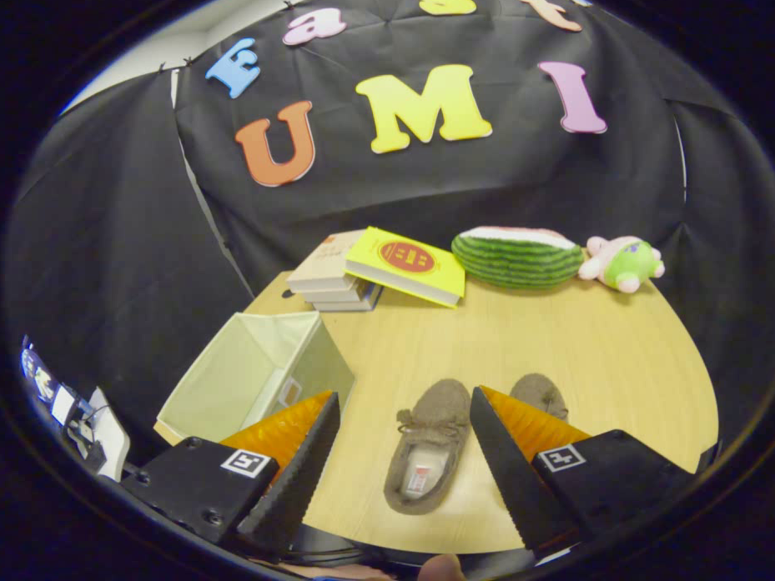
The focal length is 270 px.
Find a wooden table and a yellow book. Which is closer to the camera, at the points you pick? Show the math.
Wooden table: at (609, 356), depth ≈ 35.8 cm
Yellow book: at (406, 262), depth ≈ 60.7 cm
Comparison: 35.8 < 60.7
Closer to the camera: wooden table
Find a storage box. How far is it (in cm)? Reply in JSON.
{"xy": [257, 373], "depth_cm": 45.1}
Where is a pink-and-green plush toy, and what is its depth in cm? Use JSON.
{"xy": [621, 264], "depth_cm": 44.1}
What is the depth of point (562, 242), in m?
0.496
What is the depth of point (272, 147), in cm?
75.1
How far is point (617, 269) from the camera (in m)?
0.451
